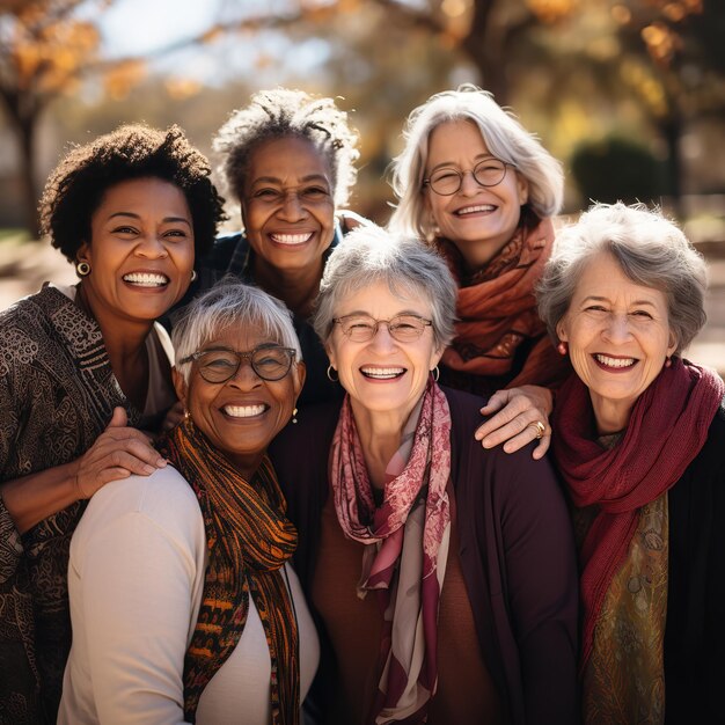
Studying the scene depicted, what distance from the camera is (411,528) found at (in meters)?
3.05

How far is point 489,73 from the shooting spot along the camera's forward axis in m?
11.5

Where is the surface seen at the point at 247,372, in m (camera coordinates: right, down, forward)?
(-0.41, 0.03, 2.97)

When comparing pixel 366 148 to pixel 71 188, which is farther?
pixel 366 148

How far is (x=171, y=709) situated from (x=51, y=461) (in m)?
1.04

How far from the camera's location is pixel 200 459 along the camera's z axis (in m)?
2.83

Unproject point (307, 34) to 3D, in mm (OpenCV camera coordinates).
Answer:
(-852, -5087, 13000)

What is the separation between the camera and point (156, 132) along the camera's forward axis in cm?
345

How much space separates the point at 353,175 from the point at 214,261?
962mm

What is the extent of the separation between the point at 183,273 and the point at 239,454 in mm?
811

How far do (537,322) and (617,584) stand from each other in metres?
1.34

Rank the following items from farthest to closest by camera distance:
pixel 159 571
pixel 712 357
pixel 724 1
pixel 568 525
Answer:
pixel 724 1
pixel 712 357
pixel 568 525
pixel 159 571

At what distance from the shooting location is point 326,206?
4023 mm

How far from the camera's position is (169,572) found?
2.54 m

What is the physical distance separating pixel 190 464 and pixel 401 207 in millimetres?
2066

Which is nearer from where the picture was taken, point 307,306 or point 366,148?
point 307,306

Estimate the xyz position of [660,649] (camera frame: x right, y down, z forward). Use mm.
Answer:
(1047, 1006, 2945)

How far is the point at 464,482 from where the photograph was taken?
9.89ft

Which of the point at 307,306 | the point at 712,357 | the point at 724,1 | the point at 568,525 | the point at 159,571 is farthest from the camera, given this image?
the point at 724,1

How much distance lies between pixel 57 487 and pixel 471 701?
1.64m

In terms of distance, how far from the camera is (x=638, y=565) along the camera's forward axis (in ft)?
9.79

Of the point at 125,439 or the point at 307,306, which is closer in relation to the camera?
the point at 125,439

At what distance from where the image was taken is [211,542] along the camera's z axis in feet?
8.84
